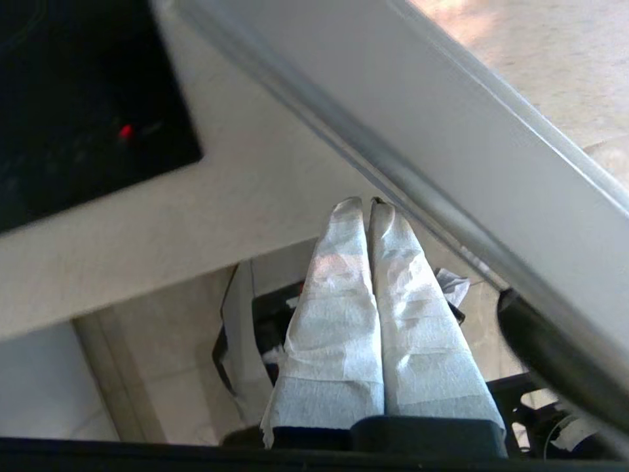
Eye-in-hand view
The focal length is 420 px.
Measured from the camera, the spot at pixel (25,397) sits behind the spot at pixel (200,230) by 25.6 inches.
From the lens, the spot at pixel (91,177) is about 14.7 inches away.
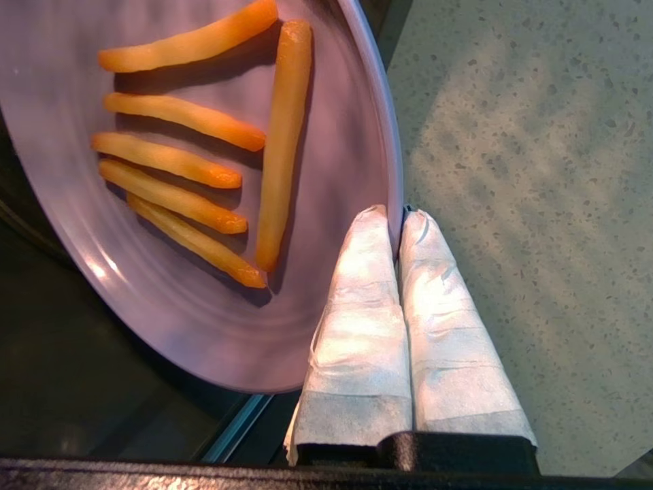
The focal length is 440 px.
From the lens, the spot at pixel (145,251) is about 8.8 inches away.
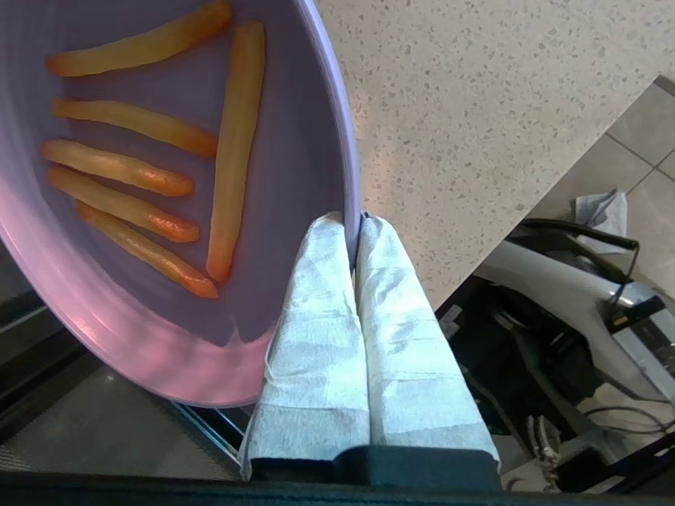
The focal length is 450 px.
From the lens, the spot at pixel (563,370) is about 39.1 inches away.
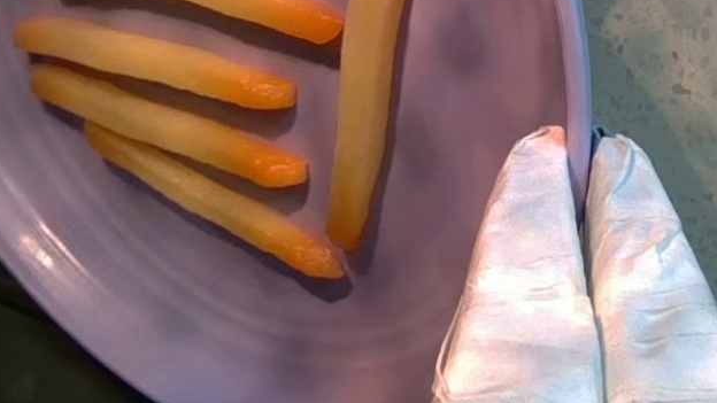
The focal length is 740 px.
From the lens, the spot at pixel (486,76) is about 5.8 inches away.
